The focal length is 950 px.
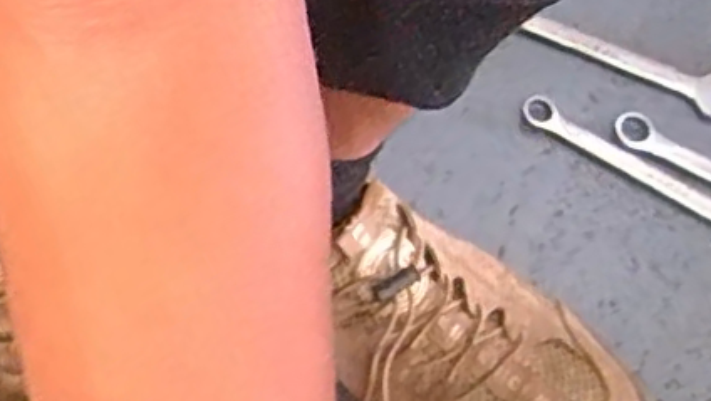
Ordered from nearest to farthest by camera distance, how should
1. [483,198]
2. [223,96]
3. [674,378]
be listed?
[223,96] → [674,378] → [483,198]

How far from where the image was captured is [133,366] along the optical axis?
0.232 metres

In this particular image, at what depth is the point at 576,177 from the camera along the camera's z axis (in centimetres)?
56.4

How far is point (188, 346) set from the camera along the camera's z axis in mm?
231

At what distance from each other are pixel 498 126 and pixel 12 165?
0.392 meters

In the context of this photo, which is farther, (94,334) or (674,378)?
(674,378)

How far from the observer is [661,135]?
57.1cm

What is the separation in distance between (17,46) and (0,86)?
0.012m

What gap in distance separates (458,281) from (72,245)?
0.837 feet

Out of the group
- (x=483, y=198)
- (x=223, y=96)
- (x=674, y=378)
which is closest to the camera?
(x=223, y=96)

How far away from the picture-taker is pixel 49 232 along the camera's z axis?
22.7cm

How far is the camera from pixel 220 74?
21.5cm

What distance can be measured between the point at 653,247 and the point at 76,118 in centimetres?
39.9

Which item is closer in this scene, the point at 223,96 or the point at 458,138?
the point at 223,96

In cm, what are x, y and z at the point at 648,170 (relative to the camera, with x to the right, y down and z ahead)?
(17.1, -1.7, 55.9)

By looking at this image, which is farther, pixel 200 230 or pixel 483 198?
pixel 483 198

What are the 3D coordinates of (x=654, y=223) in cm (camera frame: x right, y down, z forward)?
(17.2, 1.4, 54.7)

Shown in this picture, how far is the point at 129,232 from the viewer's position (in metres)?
0.224

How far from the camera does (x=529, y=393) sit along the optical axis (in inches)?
16.88

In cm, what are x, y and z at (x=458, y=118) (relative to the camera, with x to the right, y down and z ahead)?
(6.3, -5.0, 58.2)

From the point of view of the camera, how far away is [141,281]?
22.6 centimetres

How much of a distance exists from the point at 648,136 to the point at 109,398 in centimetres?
42.0

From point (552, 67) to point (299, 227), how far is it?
0.400m
